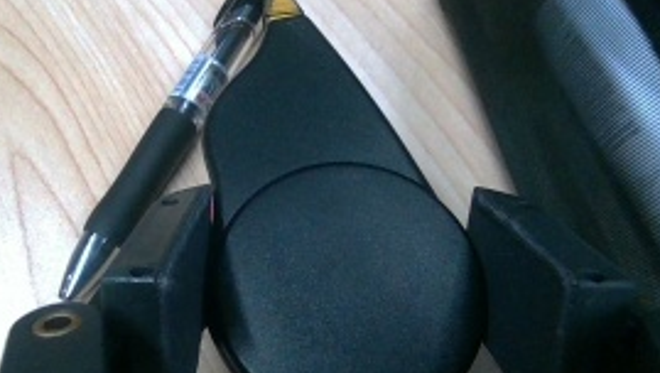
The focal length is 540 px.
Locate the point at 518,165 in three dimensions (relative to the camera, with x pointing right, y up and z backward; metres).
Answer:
(0.052, 0.006, -0.154)

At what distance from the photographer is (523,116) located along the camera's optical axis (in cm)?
15.1

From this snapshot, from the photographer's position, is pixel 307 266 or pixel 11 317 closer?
pixel 307 266

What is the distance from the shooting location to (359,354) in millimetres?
82

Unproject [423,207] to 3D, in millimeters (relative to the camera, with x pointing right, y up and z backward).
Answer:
(16, -4, -96)

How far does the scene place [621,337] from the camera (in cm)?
7.3

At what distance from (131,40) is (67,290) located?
82mm

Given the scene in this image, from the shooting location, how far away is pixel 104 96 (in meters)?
0.149

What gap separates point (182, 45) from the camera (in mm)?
162

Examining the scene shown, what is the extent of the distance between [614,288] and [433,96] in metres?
0.104

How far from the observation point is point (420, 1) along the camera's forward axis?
7.29 inches

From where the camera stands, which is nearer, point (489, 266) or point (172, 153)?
point (489, 266)

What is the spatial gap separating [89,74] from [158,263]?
104 mm

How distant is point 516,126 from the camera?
15.3 cm

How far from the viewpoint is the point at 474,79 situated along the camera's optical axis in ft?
0.557

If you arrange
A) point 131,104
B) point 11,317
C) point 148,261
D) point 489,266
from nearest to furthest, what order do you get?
1. point 148,261
2. point 489,266
3. point 11,317
4. point 131,104

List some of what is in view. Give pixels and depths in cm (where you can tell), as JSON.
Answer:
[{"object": "grey cylinder", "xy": [651, 158]}, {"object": "pen", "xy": [172, 133], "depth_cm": 13.7}, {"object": "black mesh case", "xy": [484, 23]}]

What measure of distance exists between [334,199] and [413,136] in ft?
0.230
